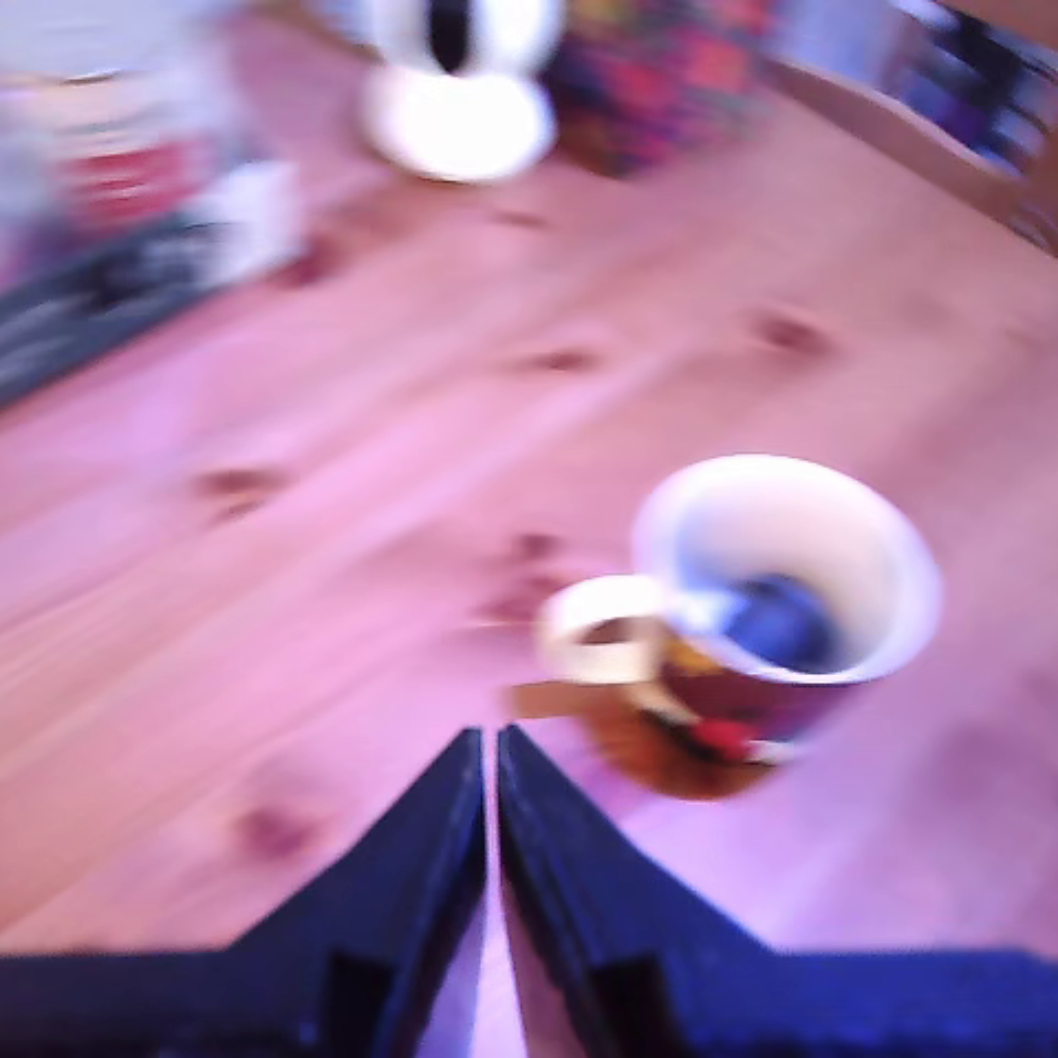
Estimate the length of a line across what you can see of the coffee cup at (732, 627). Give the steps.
Real size ≈ 10.0 cm
Opposite edges: (651, 712), (868, 487)
Size in pixels = √((868 - 651)² + (712 - 487)²) = 313 px
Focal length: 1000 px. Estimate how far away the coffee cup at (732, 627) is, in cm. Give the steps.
Distance = focal length × real size / size in pixels = 1000 × 10.0 / 313 = 31.9 cm
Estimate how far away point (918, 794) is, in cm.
34.2
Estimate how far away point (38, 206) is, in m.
0.403
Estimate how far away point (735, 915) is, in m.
0.318
